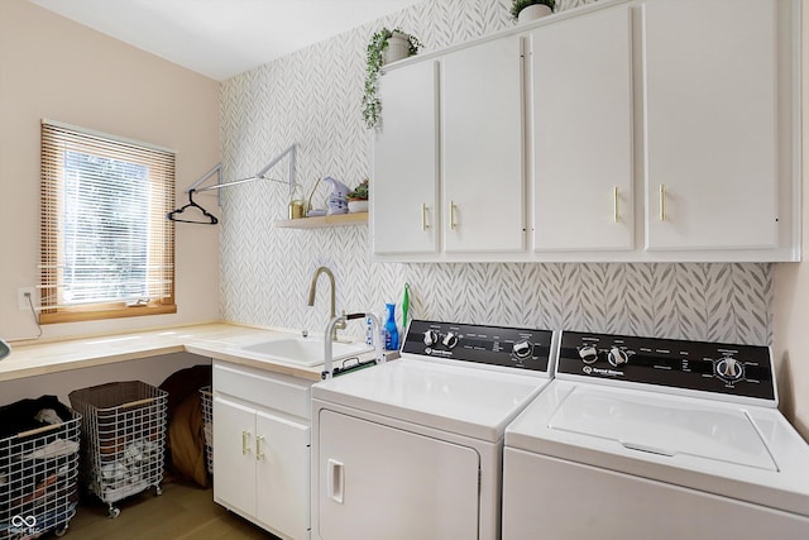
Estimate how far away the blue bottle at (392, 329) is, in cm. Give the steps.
Edges: (390, 303), (392, 351)
True span ≈ 24.4 cm
Span in the image = √((392 − 390)² + (351 − 303)²) = 48 px
Focal length ≈ 420 px
Distance from the camera = focal length × true span / span in the image = 420 × 24.4 / 48 = 213.5 cm
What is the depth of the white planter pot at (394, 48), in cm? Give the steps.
Edges: (395, 31), (395, 62)
True span ≈ 14.3 cm
Span in the image = 62 − 31 = 31 px
Distance from the camera = focal length × true span / span in the image = 420 × 14.3 / 31 = 193.7 cm
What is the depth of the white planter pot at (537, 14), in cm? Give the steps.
Edges: (517, 21), (552, 10)
True span ≈ 14.0 cm
Span in the image = √((552 − 517)² + (21 − 10)²) = 37 px
Distance from the camera = focal length × true span / span in the image = 420 × 14.0 / 37 = 158.9 cm
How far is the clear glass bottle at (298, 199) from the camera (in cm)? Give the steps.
Edges: (298, 183), (296, 219)
True span ≈ 21.2 cm
Span in the image = √((298 − 296)² + (219 − 183)²) = 36 px
Distance from the camera = focal length × true span / span in the image = 420 × 21.2 / 36 = 247.3 cm
